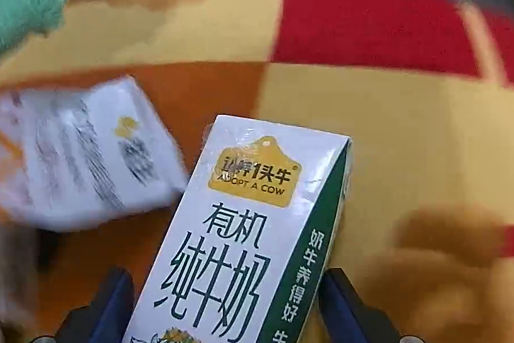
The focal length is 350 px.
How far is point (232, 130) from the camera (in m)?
0.11
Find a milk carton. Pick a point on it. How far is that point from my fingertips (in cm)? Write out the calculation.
Where the fingertips would meet: pixel (222, 284), depth: about 12.9 cm
Milk carton: pixel (226, 295), depth: about 9.2 cm
Forward = object depth - fingertip depth = 9.2 - 12.9 = -3.7 cm
Right of the fingertips: about 0.1 cm
Down from the fingertips: about -0.7 cm
Distance = sqrt(forward^2 + right^2 + down^2) = sqrt((-3.7)^2 + 0.1^2 + (-0.7)^2) = 3.8 cm
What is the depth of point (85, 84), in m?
0.20
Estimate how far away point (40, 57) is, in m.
0.23
